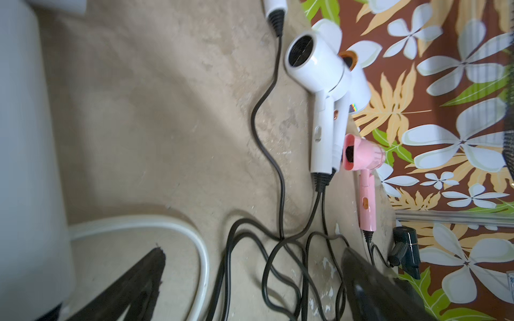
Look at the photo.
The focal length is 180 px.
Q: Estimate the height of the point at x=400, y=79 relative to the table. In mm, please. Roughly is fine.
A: Its height is 119 mm.
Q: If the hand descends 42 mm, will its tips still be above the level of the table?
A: Yep
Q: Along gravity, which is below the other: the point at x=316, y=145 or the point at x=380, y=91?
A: It's the point at x=316, y=145.
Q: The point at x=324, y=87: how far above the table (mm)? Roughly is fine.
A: Its height is 40 mm.
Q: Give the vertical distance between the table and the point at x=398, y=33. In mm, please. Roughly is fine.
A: Its height is 135 mm.
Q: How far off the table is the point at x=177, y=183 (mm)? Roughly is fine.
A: Its height is 0 mm.
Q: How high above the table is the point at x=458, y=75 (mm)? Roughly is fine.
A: Its height is 217 mm.
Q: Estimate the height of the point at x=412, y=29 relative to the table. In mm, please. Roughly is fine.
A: Its height is 158 mm.
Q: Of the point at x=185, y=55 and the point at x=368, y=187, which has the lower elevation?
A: The point at x=185, y=55 is lower.
